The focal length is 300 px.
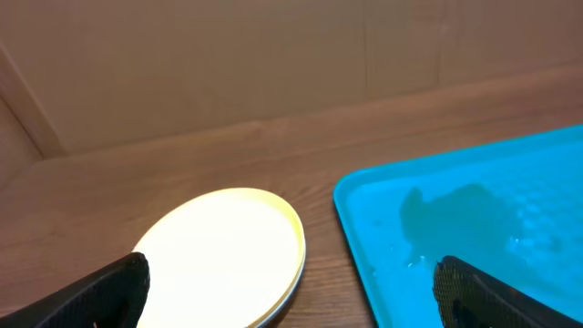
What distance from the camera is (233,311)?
0.262m

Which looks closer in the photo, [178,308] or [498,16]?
[178,308]

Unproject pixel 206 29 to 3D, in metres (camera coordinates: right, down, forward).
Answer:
(-0.154, -0.240, 0.522)

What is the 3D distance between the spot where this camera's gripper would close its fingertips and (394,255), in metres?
0.223

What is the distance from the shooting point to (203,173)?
0.477 m

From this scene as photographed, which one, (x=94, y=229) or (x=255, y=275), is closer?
(x=255, y=275)

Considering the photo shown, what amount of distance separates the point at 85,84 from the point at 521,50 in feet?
2.792

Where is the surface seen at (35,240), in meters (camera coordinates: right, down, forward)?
(-0.357, 0.106, 0.406)

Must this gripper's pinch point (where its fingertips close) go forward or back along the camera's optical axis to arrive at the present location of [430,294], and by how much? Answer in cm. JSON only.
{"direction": "forward", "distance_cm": 15.5}

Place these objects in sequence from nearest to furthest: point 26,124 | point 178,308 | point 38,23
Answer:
point 178,308 → point 38,23 → point 26,124

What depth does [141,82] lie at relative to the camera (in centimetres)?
56.5

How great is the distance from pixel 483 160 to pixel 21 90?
80.4 cm

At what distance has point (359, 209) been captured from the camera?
0.349 meters

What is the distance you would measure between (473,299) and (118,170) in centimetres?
58.7

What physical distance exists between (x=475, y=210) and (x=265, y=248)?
22.9 centimetres

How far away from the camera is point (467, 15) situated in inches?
21.09

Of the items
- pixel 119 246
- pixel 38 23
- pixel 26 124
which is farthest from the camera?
pixel 26 124

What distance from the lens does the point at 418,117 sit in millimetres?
508

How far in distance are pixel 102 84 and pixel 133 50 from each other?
97 millimetres

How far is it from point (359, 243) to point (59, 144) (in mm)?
663

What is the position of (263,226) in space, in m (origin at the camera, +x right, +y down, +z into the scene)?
(-0.033, 0.069, 0.334)

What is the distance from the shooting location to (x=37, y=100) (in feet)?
1.889

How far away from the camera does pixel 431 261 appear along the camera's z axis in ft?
0.906

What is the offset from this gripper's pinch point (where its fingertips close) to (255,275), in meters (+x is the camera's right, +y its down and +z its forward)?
(-0.036, 0.075, 0.194)

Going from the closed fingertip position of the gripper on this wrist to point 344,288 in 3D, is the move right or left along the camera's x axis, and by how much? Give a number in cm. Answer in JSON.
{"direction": "right", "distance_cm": 4.8}

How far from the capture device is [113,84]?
0.564 m

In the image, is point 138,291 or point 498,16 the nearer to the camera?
point 138,291
